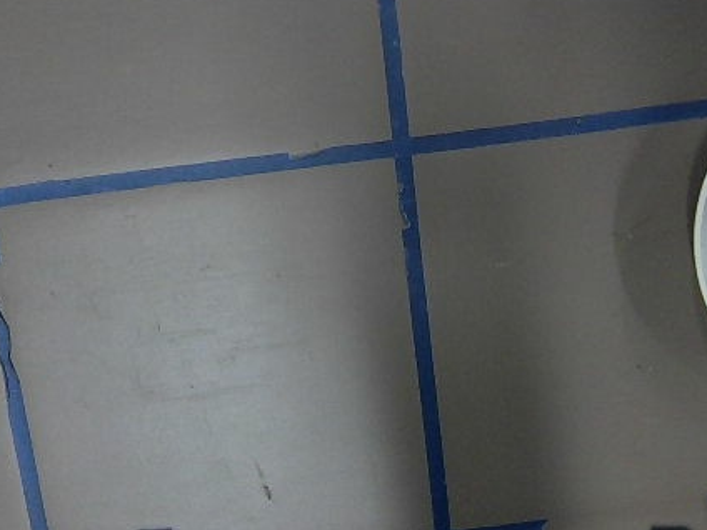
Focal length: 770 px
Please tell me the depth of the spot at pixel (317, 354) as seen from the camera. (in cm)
45.4
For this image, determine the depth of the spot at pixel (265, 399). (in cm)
45.6
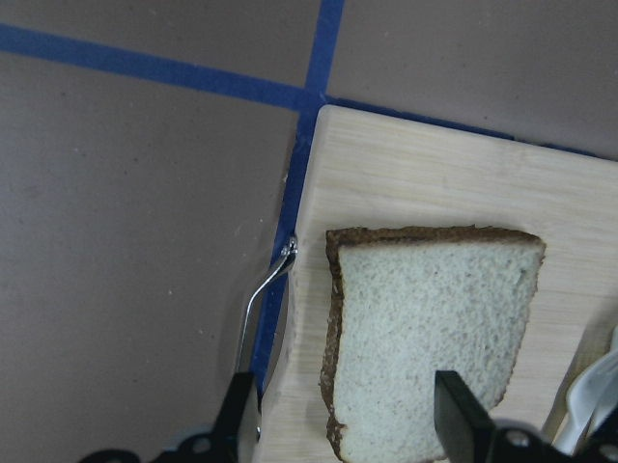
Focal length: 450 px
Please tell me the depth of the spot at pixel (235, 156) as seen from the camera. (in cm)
20.0
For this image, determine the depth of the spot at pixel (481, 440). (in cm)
11.1
